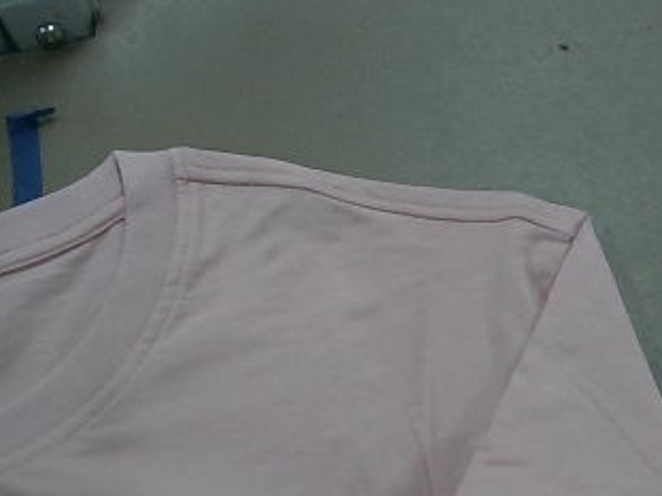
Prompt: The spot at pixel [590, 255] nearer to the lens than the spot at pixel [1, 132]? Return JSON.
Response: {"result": true}

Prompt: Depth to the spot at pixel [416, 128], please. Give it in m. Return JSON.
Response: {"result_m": 0.325}

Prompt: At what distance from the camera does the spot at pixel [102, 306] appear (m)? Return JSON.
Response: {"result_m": 0.299}

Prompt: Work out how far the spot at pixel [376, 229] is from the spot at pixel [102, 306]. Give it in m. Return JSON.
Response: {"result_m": 0.087}

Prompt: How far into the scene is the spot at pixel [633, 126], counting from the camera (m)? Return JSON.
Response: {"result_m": 0.316}

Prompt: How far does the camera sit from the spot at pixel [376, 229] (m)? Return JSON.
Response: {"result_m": 0.304}

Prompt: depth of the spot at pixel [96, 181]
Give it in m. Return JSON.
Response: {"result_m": 0.326}

